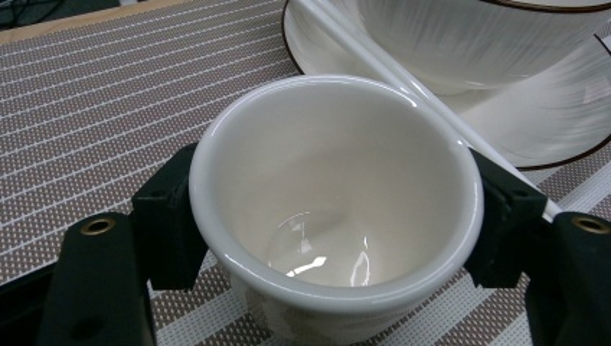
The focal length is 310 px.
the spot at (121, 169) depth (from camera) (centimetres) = 14.5
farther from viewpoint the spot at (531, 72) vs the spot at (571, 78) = spot at (571, 78)
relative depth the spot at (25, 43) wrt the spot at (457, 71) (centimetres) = 5.0
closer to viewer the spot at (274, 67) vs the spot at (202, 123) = spot at (202, 123)
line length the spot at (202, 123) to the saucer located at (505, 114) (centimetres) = 16.6
